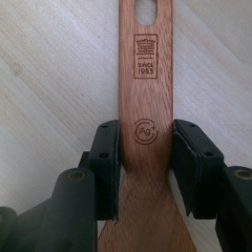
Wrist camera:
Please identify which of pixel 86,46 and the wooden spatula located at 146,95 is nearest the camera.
the wooden spatula located at 146,95
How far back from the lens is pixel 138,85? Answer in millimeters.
87 millimeters
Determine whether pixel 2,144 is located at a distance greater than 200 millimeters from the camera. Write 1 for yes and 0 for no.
0
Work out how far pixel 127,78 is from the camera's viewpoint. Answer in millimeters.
88 millimeters
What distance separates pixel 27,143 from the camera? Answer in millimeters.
113 millimeters
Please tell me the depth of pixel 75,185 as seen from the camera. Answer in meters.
0.065 meters
